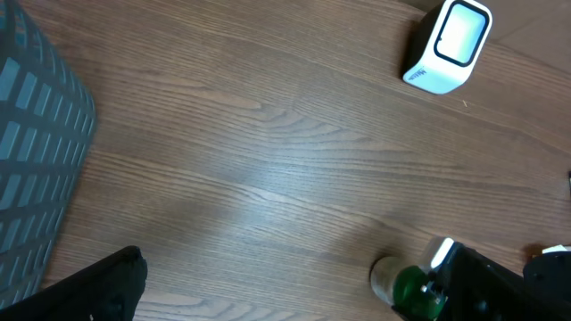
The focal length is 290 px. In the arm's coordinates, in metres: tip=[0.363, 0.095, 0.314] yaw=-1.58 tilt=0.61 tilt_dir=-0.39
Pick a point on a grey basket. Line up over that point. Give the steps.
Grey basket: at (46, 99)
Going straight down, the gripper lands at: (227, 208)
Gap right in the picture ≈ -0.152 m
Gap up in the picture ≈ 0.093 m
Picture right, in the arm's axes = (cos(yaw), sin(yaw)) = (cos(-1.58), sin(-1.58)) = (-0.009, -1.000)
Picture up, in the arm's axes = (-sin(yaw), cos(yaw)) = (1.000, -0.009)
Move = gap right × picture right + gap up × picture up = -0.152 × (-0.009, -1.000) + 0.093 × (1.000, -0.009) = (0.094, 0.151) m
Target = tip + move = (0.363, 0.095) + (0.094, 0.151) = (0.457, 0.246) m
Length of the move = √(0.094² + 0.151²) = 0.178 m
Lined up before the move (within 0.02 m)? 0.178 ≥ 0.02, so no
